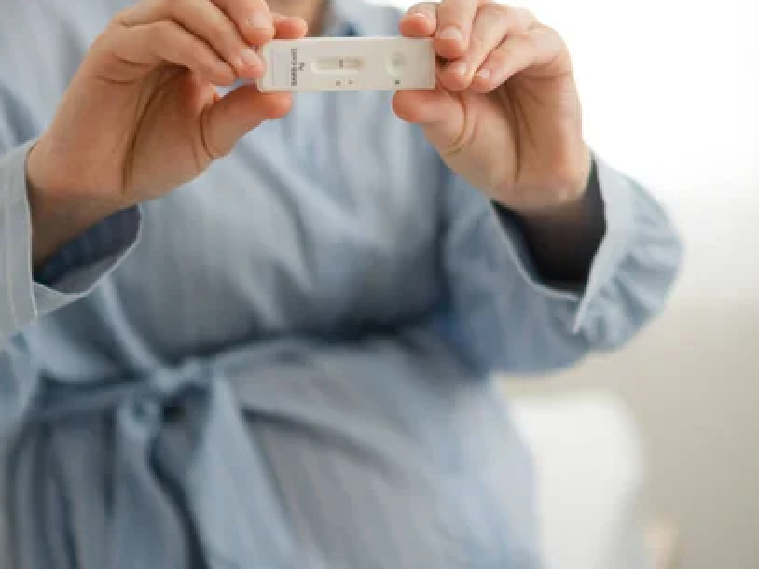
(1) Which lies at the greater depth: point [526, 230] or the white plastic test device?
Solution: point [526, 230]
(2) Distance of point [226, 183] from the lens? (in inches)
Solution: 31.6 in
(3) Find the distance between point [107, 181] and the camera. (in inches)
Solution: 25.1 in
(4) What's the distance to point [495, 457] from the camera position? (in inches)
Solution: 33.2 in
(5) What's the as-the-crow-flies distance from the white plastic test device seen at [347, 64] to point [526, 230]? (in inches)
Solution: 6.3 in
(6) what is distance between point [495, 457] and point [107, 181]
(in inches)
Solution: 12.1 in
